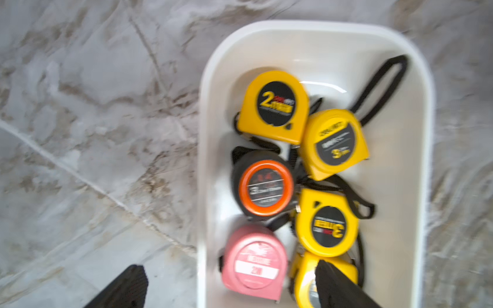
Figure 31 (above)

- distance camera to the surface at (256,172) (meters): 0.162
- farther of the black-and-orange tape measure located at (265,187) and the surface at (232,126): surface at (232,126)
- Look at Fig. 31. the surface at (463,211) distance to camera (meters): 0.232
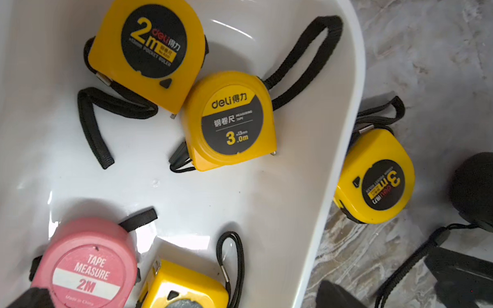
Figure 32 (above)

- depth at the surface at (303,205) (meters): 0.168
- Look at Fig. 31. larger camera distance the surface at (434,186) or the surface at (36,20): surface at (434,186)
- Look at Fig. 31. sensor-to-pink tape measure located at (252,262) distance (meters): 0.178
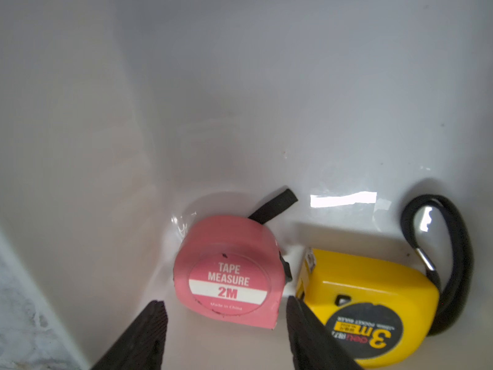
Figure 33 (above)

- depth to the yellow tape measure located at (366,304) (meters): 0.096
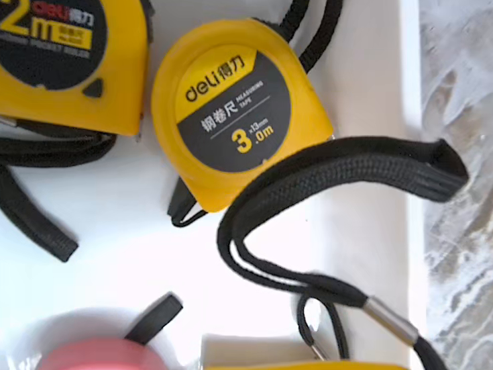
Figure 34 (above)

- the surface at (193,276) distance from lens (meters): 0.189
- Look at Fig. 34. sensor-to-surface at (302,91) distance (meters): 0.157
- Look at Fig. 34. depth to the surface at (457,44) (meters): 0.190
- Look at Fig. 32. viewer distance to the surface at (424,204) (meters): 0.287
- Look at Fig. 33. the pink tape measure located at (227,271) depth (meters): 0.101
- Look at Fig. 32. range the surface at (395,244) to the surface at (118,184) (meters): 0.245
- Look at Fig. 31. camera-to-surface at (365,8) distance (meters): 0.212
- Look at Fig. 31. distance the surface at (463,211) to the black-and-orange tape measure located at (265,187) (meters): 0.231
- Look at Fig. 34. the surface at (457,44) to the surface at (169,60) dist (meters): 0.124
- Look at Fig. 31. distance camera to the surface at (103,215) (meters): 0.181
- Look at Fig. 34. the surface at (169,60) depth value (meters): 0.149
